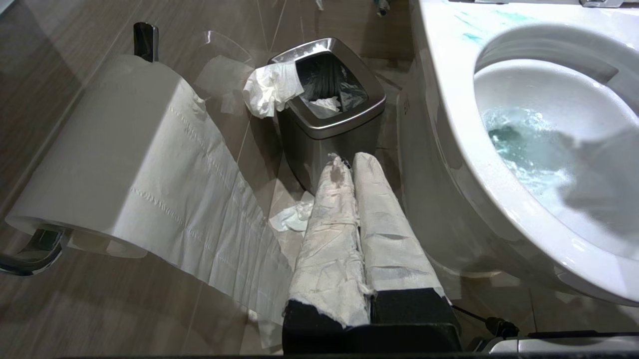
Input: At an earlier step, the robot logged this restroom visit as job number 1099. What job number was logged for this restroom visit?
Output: Job number 1099
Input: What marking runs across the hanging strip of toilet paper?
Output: Dotted lines of perforations run across the paper.
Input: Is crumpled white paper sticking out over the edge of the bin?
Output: Yes, crumpled white paper is sticking out over the bin's edge.
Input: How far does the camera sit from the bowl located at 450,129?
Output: 16.2 inches
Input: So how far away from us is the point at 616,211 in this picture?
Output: 18.1 inches
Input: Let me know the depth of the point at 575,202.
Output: 19.7 inches
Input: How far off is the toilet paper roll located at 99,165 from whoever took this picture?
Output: 6.2 inches
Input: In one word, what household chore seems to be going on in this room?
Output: Cleaning
